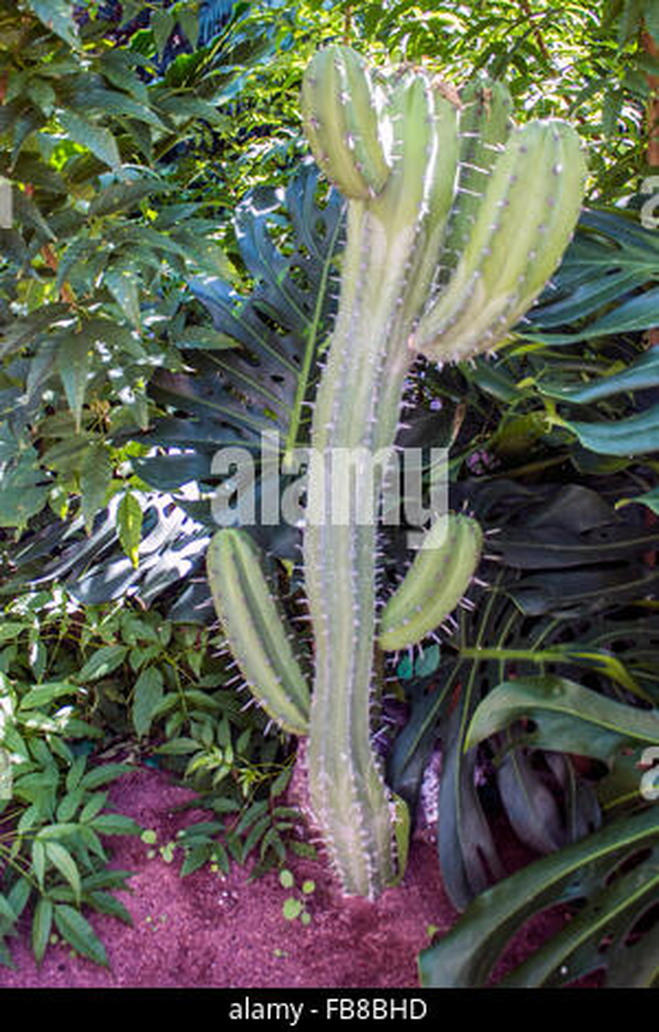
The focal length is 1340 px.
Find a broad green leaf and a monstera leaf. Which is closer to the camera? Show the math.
Broad green leaf: pixel (75, 372), depth ≈ 239.8 cm
Monstera leaf: pixel (251, 352), depth ≈ 296.6 cm
Depths: 239.8 < 296.6
Closer: broad green leaf
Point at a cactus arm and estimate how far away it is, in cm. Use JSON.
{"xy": [510, 242], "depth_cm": 205.2}
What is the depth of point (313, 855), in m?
2.645
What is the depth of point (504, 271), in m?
2.065
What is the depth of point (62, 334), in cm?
246.8
